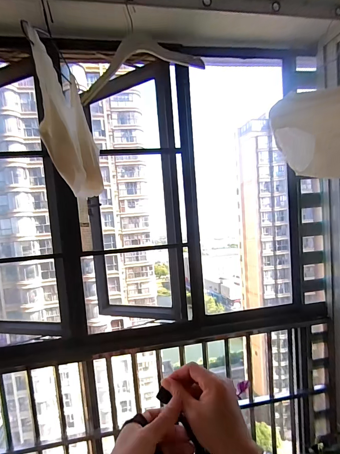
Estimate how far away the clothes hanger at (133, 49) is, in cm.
62.4
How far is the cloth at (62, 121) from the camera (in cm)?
61.1
